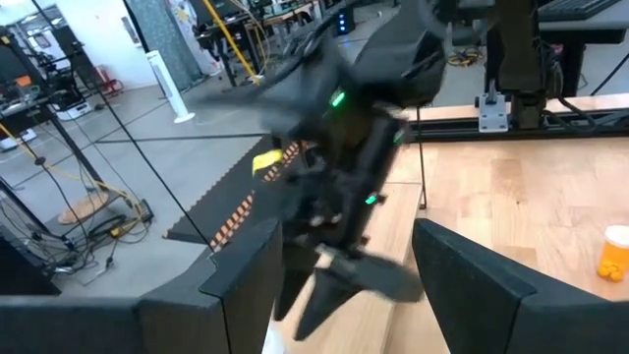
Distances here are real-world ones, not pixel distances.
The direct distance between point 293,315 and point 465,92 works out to 2.94 m.
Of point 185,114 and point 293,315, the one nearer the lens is point 293,315.
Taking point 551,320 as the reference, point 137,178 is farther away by 3.02 m.
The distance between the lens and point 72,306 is 0.03 m.
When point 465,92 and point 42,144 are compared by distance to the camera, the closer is point 465,92.
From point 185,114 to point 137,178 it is 1.61 m.
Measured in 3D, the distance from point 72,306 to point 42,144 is 4.87 m.
